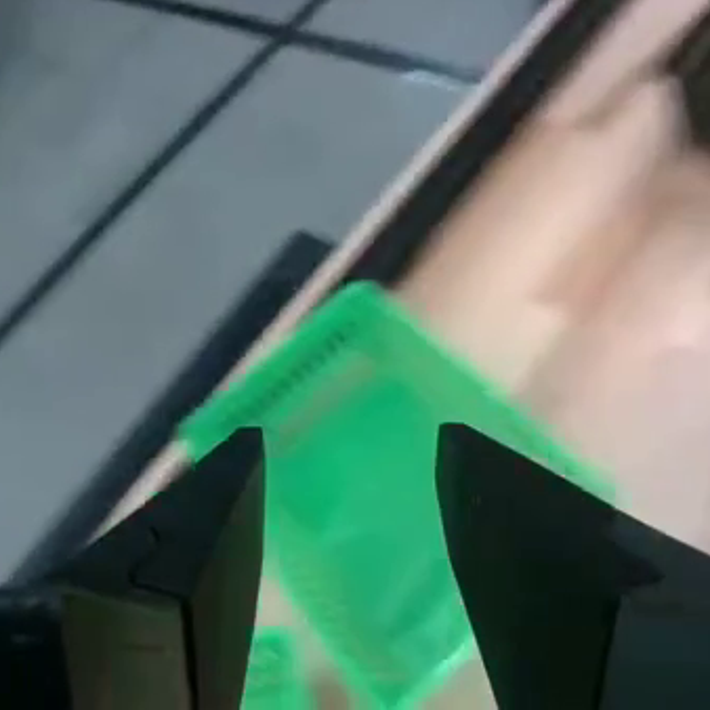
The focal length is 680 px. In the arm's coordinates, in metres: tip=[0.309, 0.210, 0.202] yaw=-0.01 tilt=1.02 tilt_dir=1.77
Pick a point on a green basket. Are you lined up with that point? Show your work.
Green basket: pixel (364, 404)
Where the gripper would land if lowered straight down: (484, 686)
Offset right in the image ≈ -0.038 m
Offset up in the image ≈ 0.134 m
Image right, in the arm's axes = (cos(yaw), sin(yaw)) = (cos(-0.01), sin(-0.01)) = (1.000, -0.010)
Image up, in the arm's axes = (-sin(yaw), cos(yaw)) = (0.010, 1.000)
Move = offset right × image right + offset up × image up = -0.038 × (1.000, -0.010) + 0.134 × (0.010, 1.000) = (-0.037, 0.134) m
Goal = tip + move = (0.309, 0.210) + (-0.037, 0.134) = (0.272, 0.344) m
Distance to move = √((-0.037)² + 0.134²) = 0.139 m
Lined up (within 0.02 m)? 0.139 ≥ 0.02, so no
